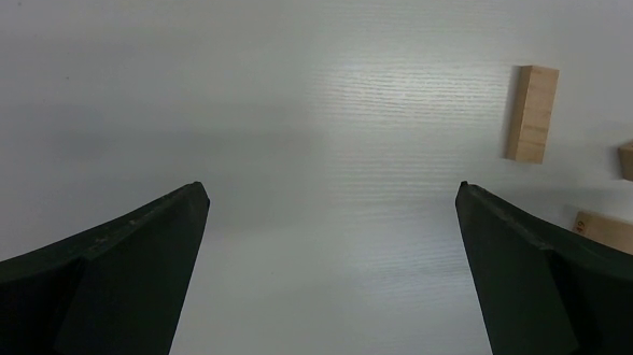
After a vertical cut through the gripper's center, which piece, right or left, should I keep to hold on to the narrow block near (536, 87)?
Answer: right
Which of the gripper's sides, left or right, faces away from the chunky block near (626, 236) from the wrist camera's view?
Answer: left
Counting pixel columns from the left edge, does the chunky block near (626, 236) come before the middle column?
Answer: no
